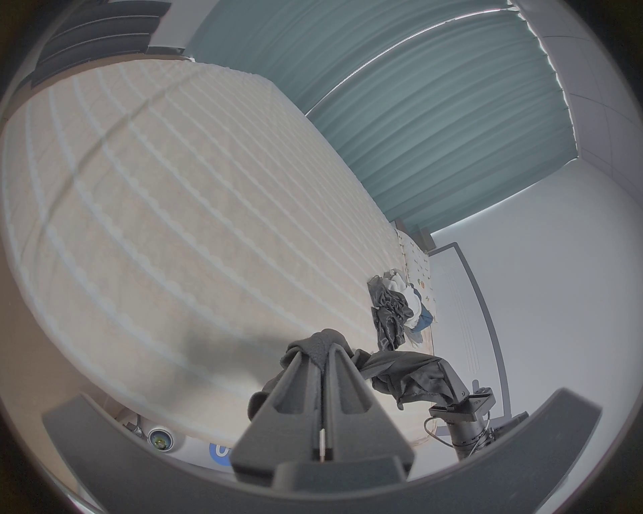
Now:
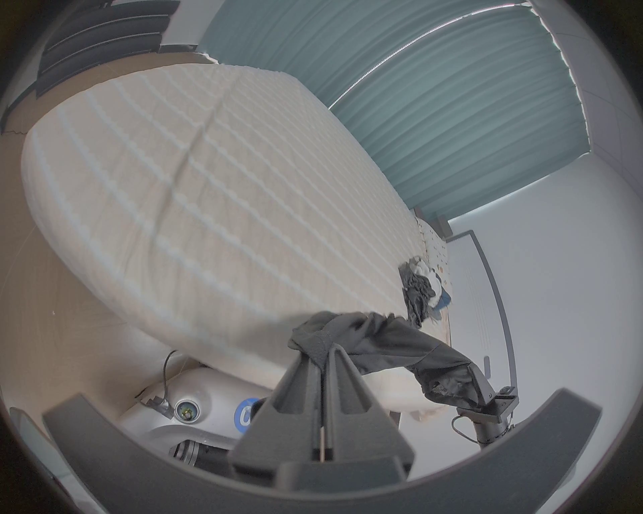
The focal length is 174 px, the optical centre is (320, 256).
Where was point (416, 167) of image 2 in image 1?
[397, 177]
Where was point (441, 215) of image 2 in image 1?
[424, 227]
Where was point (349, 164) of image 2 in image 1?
[314, 164]
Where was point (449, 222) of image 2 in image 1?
[432, 234]
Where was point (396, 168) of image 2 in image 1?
[376, 177]
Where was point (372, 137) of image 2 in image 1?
[352, 144]
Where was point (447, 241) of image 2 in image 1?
[430, 254]
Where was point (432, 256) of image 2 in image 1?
[413, 270]
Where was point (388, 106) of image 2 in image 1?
[368, 112]
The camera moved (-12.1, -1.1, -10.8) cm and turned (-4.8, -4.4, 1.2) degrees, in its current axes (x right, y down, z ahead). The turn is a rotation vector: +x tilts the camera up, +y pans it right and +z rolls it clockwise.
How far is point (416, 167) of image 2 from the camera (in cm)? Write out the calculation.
Same point in image 1: (397, 177)
Lens distortion: too large to triangulate
Estimated depth: about 143.7 cm
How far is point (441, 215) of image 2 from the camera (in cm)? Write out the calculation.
Same point in image 1: (424, 227)
Lens distortion: too large to triangulate
Estimated depth: about 175.2 cm
